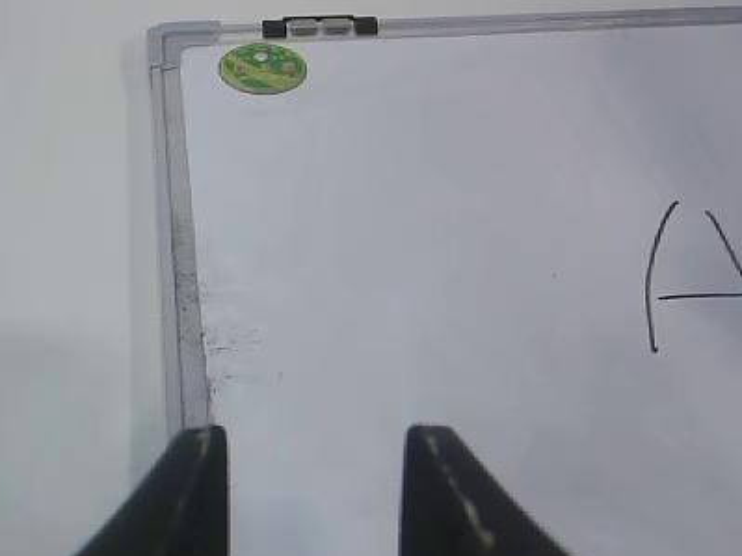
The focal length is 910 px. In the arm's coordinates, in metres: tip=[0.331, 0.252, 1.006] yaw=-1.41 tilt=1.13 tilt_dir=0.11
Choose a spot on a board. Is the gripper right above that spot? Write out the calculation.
Board: pixel (588, 244)
Where the gripper would land: below the picture
Gap right in the picture ~ 0.167 m
Gap up in the picture ~ 0.274 m
Picture right, in the arm's axes = (cos(yaw), sin(yaw)) = (cos(-1.41), sin(-1.41)) = (0.160, -0.987)
Picture up, in the arm's axes = (-sin(yaw), cos(yaw)) = (0.987, 0.160)
Move = gap right * picture right + gap up * picture up = 0.167 * (0.160, -0.987) + 0.274 * (0.987, 0.160) = (0.297, -0.121) m
Target = tip + move = (0.331, 0.252) + (0.297, -0.121) = (0.628, 0.131) m
Length of the move = sqrt(0.297**2 + (-0.121)**2) = 0.321 m
Lined up (within 0.02 m)? 0.321 >= 0.02, so no
